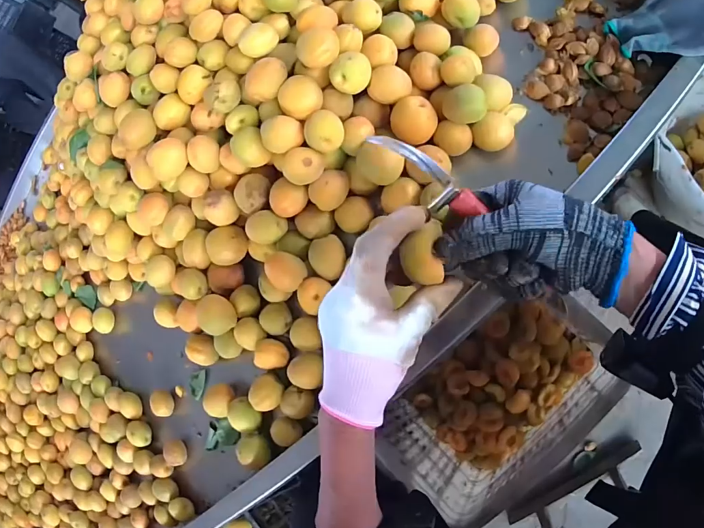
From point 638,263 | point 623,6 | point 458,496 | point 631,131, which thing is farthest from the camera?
point 458,496

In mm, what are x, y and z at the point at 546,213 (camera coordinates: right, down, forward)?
(121, -32, 240)

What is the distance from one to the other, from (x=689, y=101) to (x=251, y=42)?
709 millimetres

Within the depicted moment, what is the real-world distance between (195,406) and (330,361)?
37.8 cm

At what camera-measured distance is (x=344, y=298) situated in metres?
0.27

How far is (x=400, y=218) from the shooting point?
273mm

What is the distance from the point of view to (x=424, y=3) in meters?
0.42

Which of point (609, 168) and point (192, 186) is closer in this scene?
point (609, 168)

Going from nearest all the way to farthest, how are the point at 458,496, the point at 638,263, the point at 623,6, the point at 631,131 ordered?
1. the point at 638,263
2. the point at 631,131
3. the point at 623,6
4. the point at 458,496

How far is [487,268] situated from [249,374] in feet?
1.21

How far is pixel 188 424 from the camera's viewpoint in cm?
56.3

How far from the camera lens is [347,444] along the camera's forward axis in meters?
0.28

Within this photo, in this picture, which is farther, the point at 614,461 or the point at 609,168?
the point at 614,461

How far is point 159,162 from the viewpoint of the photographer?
45.3cm

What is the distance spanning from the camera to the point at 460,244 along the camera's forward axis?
0.867ft

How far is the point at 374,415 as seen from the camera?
282 millimetres

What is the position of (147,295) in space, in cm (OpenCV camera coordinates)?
(-33.4, 5.2, 62.8)

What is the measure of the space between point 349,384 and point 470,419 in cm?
50.7

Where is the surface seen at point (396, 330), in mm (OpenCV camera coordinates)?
(29, 44, 277)

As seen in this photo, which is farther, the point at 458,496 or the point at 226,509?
the point at 458,496

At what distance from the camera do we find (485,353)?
27.72 inches

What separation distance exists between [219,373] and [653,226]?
0.66 metres

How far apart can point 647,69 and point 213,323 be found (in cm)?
59.8
